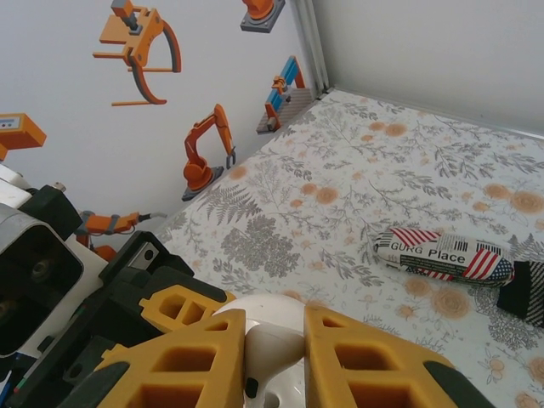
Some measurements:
Prompt: The spot at pixel x=344, y=212 and the spot at pixel x=240, y=184: which is further from the camera?
Response: That's the spot at pixel x=240, y=184.

Prompt: Does the spot at pixel x=473, y=362 lie farther from the camera than the spot at pixel x=190, y=314?
Response: Yep

Prompt: Camera-wise, the spot at pixel x=323, y=331 or the spot at pixel x=41, y=360, which is closer?
Response: The spot at pixel x=323, y=331 is in front.

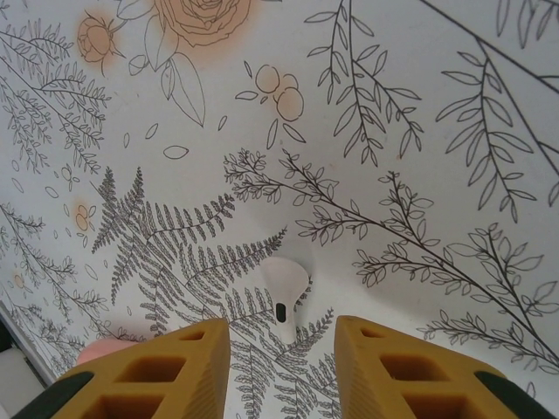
Prompt: The spot at pixel x=183, y=148 and the spot at pixel x=371, y=216: which is further from the camera?
Response: That's the spot at pixel x=183, y=148.

Prompt: Does the spot at pixel x=390, y=134 lie farther from the camera than the spot at pixel x=166, y=315?
Response: Nope

Prompt: Camera-wise, the spot at pixel x=253, y=147 or the spot at pixel x=462, y=156, which is closer?
Response: The spot at pixel x=462, y=156 is in front.

